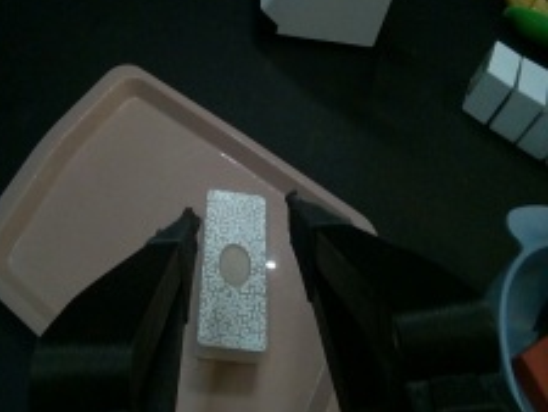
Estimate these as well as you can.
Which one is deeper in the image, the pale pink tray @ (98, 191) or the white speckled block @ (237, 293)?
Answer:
pale pink tray
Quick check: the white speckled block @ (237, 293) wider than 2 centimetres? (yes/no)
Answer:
yes
